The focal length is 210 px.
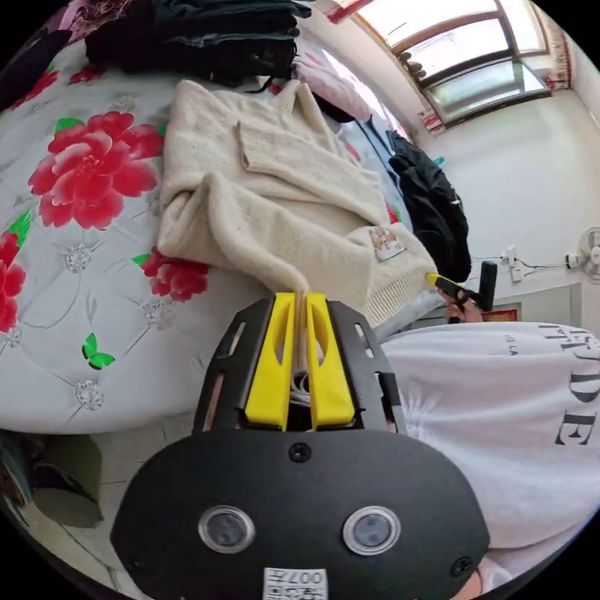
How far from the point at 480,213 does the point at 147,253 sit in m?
2.563

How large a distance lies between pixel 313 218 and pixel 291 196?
0.062m

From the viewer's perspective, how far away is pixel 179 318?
0.211 m

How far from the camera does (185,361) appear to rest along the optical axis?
0.205 metres

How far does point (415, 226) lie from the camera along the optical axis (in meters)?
0.802

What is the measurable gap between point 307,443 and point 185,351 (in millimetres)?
206

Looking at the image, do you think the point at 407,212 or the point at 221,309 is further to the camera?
the point at 407,212

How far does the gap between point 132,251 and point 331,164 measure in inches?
16.54

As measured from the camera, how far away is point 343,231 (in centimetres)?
42.4

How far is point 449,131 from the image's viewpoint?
1.455m

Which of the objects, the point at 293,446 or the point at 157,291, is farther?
the point at 157,291

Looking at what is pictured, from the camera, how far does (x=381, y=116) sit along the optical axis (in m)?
1.028

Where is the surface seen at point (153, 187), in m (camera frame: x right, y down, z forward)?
(-0.191, -0.142, 0.200)

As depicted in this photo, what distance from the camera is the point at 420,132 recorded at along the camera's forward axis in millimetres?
1712

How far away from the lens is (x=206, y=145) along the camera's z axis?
0.718 feet

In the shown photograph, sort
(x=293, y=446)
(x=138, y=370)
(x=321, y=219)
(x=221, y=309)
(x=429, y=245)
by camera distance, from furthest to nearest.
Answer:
1. (x=429, y=245)
2. (x=321, y=219)
3. (x=221, y=309)
4. (x=138, y=370)
5. (x=293, y=446)

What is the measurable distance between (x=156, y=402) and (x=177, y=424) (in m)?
0.039

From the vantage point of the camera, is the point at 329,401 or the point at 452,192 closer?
the point at 329,401

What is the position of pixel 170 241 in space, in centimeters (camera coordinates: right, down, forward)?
(-13.5, -5.9, 18.4)

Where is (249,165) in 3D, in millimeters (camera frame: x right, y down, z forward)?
(-78, -203, 267)

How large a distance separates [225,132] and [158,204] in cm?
15.7

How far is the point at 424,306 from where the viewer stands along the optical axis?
0.747m

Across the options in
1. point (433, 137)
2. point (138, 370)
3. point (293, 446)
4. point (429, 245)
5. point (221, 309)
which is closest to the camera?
point (293, 446)
